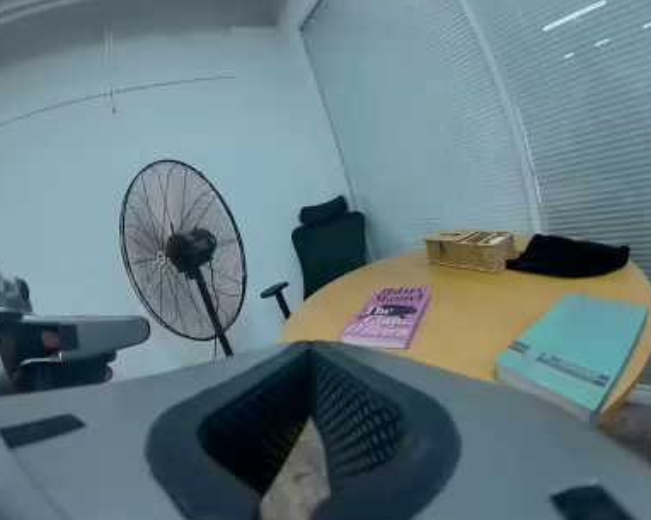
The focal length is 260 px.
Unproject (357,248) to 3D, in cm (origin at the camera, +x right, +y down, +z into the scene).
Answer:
(19.3, -7.0, 157.5)

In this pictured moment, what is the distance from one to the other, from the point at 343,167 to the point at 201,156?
2.982 ft

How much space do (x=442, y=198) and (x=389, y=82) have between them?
635 millimetres

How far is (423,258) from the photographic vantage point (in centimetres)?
100.1

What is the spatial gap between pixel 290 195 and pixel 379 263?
84.1cm

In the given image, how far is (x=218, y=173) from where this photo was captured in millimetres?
1444

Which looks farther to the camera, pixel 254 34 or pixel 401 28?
pixel 254 34

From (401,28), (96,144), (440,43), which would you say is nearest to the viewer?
(440,43)

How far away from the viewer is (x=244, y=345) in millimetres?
1594

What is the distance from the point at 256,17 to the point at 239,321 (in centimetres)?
225.0

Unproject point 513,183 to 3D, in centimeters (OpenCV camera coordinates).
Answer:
(72.5, -26.6, 83.3)

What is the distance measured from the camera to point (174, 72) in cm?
123.1

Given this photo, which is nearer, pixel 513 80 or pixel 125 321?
pixel 125 321

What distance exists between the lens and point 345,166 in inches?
63.15

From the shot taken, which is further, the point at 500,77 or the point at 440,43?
the point at 440,43

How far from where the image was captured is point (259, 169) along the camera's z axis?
1.553 m

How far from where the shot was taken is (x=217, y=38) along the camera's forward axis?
131.9 cm

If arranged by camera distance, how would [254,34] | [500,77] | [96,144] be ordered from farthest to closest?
[254,34], [96,144], [500,77]

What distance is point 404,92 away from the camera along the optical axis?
1.032 meters

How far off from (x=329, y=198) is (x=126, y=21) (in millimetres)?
1965

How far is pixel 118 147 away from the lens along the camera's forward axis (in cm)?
115.0

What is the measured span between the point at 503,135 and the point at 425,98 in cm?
39.0

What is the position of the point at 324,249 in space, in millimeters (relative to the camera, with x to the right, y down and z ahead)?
(-5, -62, 1627)
